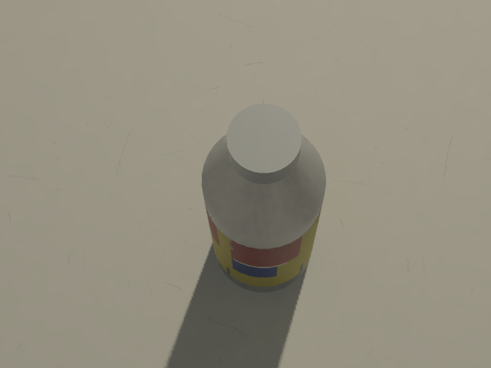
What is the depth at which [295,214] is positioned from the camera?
359mm

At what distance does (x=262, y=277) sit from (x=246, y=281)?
0.02 m

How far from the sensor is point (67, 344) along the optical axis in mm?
462

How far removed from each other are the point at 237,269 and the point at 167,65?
0.15m

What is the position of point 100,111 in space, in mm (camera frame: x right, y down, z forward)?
(-90, -45, 510)

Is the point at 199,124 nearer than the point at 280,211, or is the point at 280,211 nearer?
the point at 280,211

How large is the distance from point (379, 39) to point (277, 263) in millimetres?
187

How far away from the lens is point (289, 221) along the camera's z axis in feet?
1.18

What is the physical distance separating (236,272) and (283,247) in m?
0.07

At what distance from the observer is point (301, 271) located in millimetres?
465

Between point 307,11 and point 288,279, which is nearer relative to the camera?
point 288,279

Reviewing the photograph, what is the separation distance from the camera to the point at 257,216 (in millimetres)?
355

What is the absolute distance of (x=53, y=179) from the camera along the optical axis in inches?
19.51

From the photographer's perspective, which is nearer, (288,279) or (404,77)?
(288,279)

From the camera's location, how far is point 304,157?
0.35 metres

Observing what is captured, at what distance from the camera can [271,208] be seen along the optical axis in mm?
351

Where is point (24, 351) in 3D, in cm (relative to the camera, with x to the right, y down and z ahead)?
(-12.3, 9.4, 46.2)

